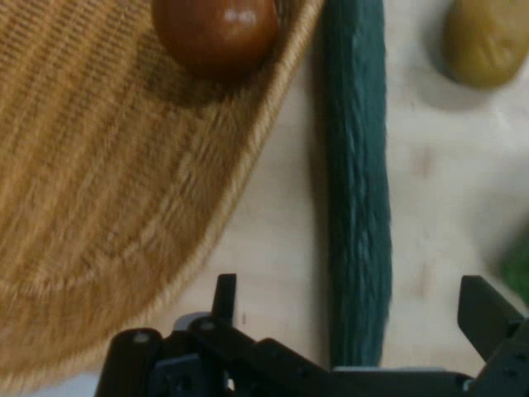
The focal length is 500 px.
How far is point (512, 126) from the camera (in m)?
0.312
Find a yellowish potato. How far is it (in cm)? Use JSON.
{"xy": [485, 41], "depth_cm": 27.7}
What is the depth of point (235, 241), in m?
0.303
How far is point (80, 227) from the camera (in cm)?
30.2
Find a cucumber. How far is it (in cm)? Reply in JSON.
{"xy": [355, 207], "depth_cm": 27.4}
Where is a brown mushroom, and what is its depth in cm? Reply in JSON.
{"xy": [216, 31], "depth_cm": 26.3}
